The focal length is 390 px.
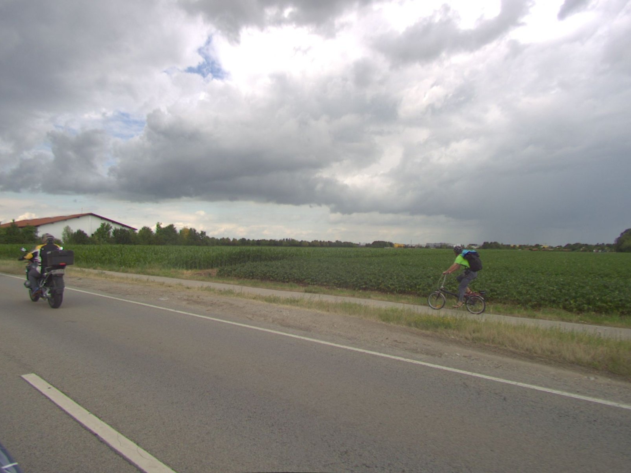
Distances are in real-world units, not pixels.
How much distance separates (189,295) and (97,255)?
69.9 feet

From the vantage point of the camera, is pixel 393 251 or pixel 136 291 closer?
pixel 136 291

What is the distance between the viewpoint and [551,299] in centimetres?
1206

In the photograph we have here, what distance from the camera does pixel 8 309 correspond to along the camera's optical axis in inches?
331

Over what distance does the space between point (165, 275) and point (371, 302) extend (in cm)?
1386

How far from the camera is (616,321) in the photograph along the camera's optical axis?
31.9 feet

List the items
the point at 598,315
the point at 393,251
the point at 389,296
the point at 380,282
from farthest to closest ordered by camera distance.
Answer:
the point at 393,251, the point at 380,282, the point at 389,296, the point at 598,315

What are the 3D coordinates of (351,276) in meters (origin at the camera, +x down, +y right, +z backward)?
(1.59, 1.44, -16.18)

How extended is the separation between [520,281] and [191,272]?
57.5ft

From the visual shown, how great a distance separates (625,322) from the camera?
378 inches

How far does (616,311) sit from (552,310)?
141 cm

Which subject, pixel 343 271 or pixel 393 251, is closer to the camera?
pixel 343 271

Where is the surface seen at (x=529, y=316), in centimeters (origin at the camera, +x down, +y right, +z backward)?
(198, 545, -1045)

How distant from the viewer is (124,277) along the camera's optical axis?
16108 mm

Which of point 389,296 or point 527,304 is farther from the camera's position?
point 389,296

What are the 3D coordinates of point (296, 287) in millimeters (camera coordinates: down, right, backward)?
(2014, -778, -15959)

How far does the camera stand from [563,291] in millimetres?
11439

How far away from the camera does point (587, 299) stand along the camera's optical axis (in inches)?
426

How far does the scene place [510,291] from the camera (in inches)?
473

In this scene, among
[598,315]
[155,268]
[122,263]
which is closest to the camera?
[598,315]

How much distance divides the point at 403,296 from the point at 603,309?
208 inches

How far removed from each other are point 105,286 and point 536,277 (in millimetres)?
15020

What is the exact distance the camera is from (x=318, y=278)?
1645cm
